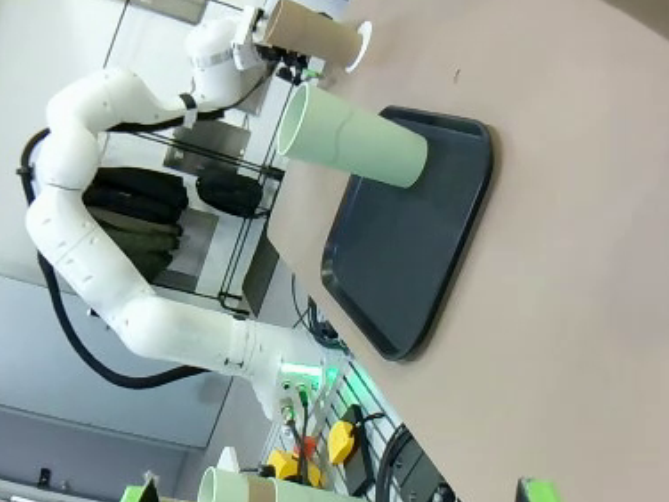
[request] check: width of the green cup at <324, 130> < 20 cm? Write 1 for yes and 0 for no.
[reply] 1
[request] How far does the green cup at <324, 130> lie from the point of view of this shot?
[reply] 66.5 cm.
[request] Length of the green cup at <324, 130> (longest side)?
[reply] 17.5 cm.
